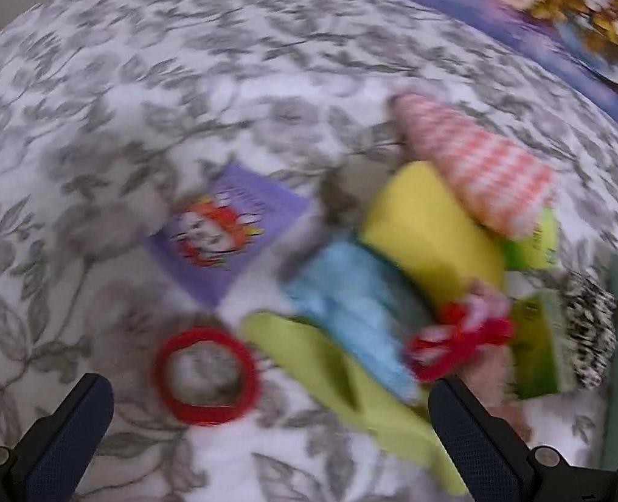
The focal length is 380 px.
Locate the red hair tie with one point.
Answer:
(206, 384)

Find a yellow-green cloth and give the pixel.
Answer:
(348,400)

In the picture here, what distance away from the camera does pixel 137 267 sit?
0.700ft

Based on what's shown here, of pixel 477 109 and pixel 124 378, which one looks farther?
pixel 477 109

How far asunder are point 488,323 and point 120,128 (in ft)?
0.944

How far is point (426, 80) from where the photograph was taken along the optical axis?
12.58 inches

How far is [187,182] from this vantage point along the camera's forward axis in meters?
0.246

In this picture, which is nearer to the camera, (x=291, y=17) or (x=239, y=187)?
(x=239, y=187)

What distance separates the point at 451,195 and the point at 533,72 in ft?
1.182

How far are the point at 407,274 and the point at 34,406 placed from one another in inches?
9.16

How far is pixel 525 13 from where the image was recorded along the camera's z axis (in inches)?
14.88

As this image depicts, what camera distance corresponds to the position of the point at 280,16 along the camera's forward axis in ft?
1.200

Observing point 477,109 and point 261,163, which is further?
point 477,109

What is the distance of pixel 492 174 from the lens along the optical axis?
0.761 feet

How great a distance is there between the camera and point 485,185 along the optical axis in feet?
0.719

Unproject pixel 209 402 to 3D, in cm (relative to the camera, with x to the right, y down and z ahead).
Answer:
(-5.3, 8.2, 18.6)

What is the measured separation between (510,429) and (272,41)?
1.232 feet

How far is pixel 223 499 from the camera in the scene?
0.163 m

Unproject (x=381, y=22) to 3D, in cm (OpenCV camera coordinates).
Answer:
(9.4, -27.7, 38.8)
